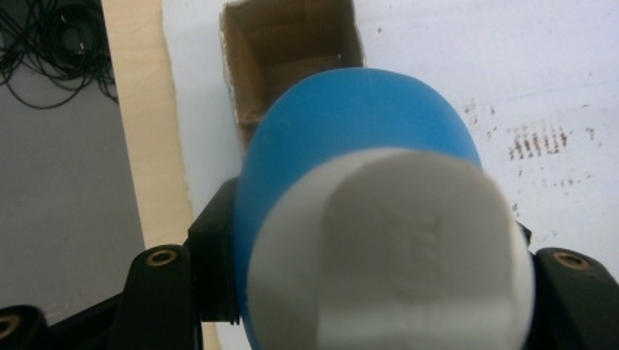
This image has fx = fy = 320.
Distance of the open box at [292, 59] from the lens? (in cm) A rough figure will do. about 39 cm
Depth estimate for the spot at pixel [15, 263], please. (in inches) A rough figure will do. about 46 in
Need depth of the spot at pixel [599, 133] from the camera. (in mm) about 391 mm
